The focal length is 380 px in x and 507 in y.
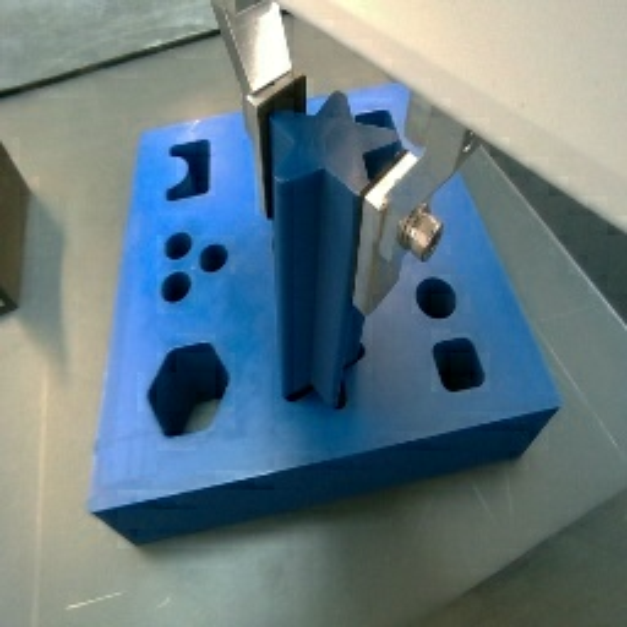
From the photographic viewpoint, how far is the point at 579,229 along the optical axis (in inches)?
10.99

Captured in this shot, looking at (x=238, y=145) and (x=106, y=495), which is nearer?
(x=106, y=495)

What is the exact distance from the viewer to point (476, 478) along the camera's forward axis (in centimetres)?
21.7

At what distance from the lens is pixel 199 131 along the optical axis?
0.30 m

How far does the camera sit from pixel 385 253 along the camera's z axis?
11.4 centimetres

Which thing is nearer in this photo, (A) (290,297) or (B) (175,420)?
(A) (290,297)

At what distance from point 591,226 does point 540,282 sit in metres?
0.04

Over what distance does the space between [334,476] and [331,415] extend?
0.02 m

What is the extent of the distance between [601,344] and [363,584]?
196mm

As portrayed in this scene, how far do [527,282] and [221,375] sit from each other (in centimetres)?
22.3

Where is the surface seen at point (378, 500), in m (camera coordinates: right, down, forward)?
(0.041, 0.080, 0.216)

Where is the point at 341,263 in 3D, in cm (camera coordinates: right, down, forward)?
(1.2, -1.3, 12.7)

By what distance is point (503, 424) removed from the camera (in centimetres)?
18.6

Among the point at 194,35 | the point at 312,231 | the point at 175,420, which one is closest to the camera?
the point at 312,231

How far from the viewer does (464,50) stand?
70 mm

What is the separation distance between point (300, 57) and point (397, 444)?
14.98 inches

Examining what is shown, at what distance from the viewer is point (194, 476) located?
178 mm

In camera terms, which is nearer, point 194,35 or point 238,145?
point 238,145

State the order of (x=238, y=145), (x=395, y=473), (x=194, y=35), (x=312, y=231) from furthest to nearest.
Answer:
1. (x=194, y=35)
2. (x=238, y=145)
3. (x=395, y=473)
4. (x=312, y=231)

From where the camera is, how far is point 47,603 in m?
0.20

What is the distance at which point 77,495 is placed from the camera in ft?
0.75

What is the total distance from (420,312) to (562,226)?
16.3 centimetres

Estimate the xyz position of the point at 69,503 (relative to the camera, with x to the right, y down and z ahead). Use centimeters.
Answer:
(-14.1, 8.5, 22.6)
